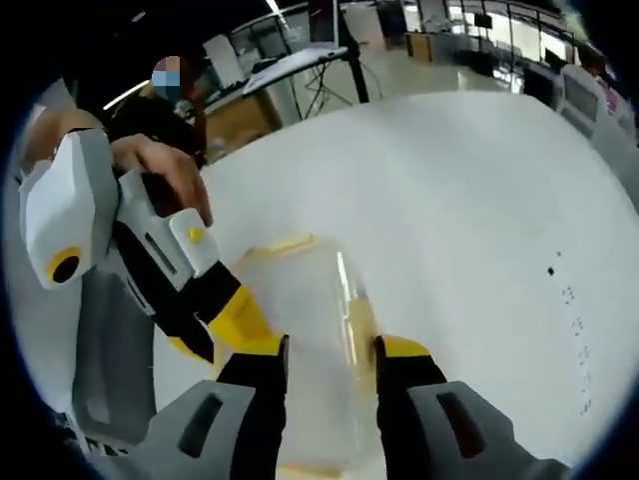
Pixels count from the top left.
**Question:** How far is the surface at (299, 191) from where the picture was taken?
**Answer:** 0.310 m

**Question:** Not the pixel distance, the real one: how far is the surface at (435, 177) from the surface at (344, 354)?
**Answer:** 0.246 m

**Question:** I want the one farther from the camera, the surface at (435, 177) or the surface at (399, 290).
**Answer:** The surface at (435, 177)

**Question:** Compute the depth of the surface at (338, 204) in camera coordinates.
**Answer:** 0.273 m

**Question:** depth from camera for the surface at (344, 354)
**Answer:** 0.175 m

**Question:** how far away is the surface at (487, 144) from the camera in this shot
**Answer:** 0.264 m

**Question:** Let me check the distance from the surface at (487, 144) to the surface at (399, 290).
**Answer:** 0.314 m

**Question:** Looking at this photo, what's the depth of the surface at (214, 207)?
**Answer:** 0.364 m

